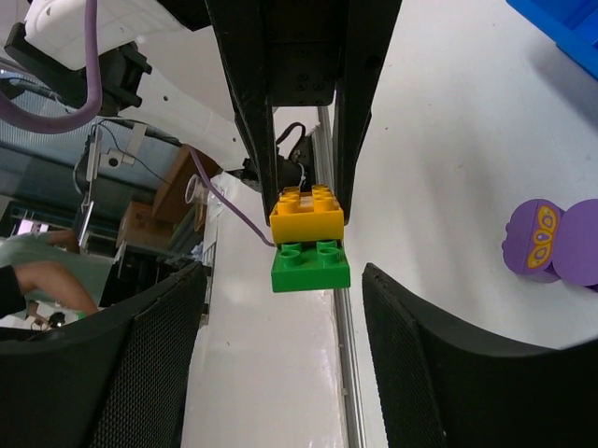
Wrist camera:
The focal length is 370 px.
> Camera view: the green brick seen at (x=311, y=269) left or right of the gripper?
Going by the photo, right.
